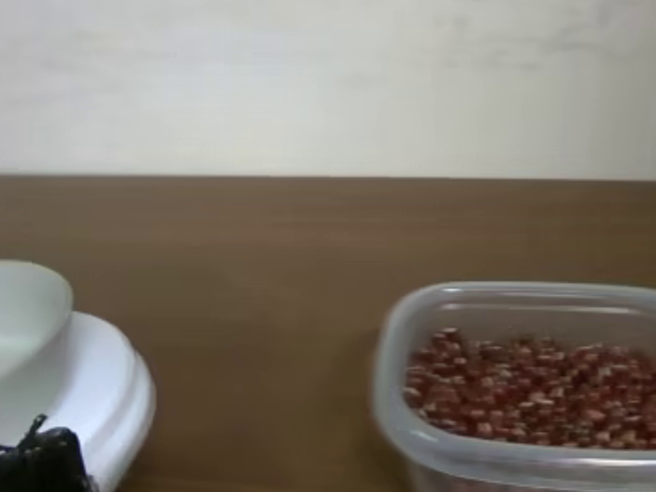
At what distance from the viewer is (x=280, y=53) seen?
22.97 inches

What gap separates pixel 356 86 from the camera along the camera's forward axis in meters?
0.585

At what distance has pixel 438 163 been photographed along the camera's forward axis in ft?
1.999

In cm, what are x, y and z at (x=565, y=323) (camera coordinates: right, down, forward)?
(12.3, 4.0, 30.3)

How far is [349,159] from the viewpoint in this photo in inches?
24.56

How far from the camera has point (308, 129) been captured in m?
0.616

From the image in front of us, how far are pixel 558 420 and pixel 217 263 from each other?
0.311 meters

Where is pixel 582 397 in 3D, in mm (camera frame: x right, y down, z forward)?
(116, 69, 266)

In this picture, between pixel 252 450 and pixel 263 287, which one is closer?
pixel 252 450

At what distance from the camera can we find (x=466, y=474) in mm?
218

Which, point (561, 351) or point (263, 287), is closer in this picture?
point (561, 351)

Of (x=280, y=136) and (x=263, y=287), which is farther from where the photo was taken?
(x=280, y=136)

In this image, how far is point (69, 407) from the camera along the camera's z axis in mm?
308

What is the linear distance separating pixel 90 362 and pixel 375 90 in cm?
37.1

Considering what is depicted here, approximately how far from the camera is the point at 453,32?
0.545 m

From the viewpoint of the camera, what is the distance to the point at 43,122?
66.2 centimetres

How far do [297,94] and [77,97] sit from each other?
0.753ft

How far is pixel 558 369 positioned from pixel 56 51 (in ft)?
1.857

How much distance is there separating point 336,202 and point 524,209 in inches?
6.93

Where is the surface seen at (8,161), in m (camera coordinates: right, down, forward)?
(-0.347, -0.093, 0.692)

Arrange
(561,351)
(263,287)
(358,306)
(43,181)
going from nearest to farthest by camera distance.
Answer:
(561,351) < (358,306) < (263,287) < (43,181)

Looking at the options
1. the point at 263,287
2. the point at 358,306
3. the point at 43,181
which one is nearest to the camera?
the point at 358,306

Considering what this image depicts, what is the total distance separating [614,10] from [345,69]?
24.8 centimetres
